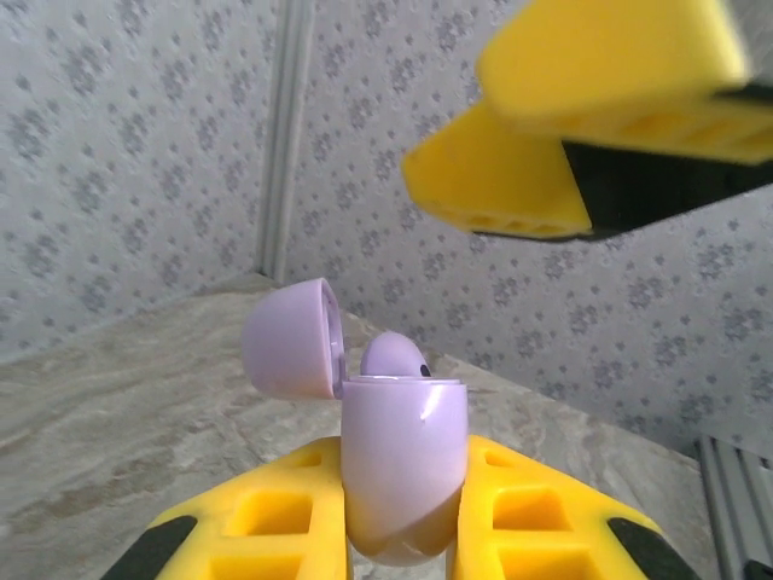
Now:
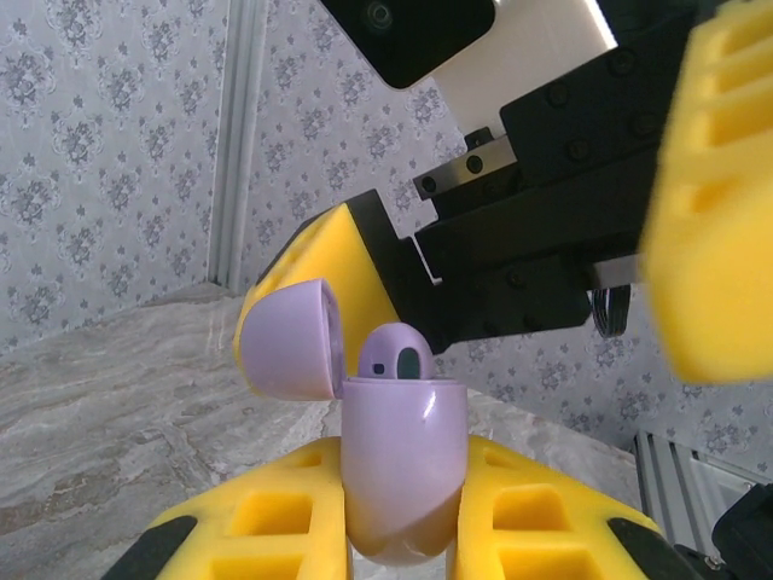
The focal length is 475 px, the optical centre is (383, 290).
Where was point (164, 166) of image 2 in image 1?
[214, 156]
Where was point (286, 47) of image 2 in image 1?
[334, 35]
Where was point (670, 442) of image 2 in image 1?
[736, 449]
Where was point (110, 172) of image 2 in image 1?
[162, 163]
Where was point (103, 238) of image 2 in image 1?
[155, 228]
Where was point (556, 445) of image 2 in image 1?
[613, 447]
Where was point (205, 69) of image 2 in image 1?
[254, 59]
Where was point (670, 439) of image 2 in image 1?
[737, 445]
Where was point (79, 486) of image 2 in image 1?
[135, 472]
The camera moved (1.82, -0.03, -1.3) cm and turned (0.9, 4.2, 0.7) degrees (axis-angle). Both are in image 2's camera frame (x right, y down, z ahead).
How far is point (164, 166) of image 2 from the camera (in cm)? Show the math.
Match in image 1: (214, 156)
Lens distortion: small
Without the rotation = (214, 156) rotated by (-0.9, -4.2, -0.7) degrees = (173, 163)
Parallax in x = 173 − 164 = 9 px, too small to triangulate
Depth ≈ 69.1 cm
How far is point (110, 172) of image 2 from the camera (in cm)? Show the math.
Match in image 1: (162, 163)
Lens distortion: small
Without the rotation = (162, 163) rotated by (-0.9, -4.2, -0.7) degrees = (118, 169)
Parallax in x = 118 − 110 = 8 px, too small to triangulate
Depth ≈ 61.1 cm
